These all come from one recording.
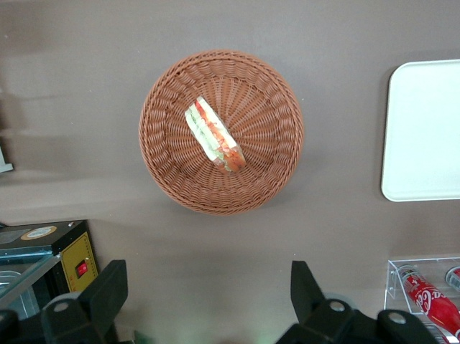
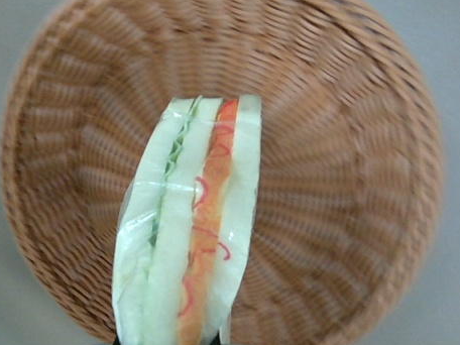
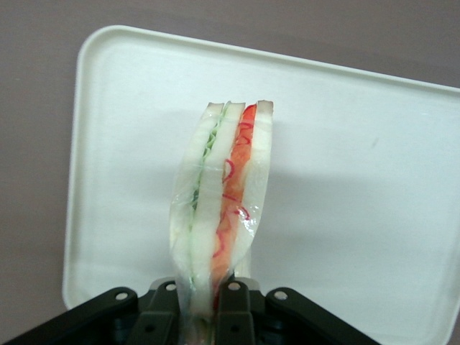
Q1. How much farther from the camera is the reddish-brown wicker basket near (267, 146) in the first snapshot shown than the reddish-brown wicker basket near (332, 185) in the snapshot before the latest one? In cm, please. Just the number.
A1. 25.3

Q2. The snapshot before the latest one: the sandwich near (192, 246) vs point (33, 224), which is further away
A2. point (33, 224)

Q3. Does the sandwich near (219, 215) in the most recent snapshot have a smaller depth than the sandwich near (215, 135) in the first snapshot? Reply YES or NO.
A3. YES

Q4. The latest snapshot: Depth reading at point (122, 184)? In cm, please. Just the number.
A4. 25.0

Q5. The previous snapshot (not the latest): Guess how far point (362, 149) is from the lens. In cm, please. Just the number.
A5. 27.6

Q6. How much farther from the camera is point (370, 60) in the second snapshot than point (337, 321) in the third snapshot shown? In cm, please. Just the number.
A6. 13.9

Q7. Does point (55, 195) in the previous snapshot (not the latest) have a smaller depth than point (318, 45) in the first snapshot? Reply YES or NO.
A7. YES

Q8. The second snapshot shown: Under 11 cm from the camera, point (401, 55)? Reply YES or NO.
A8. NO

